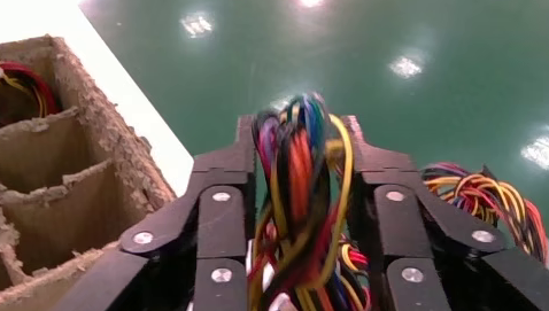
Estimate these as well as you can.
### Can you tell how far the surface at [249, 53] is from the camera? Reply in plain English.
Somewhere near 8 feet.

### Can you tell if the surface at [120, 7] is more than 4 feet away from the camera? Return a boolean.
True

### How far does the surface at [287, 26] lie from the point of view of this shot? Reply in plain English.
Around 8 feet.

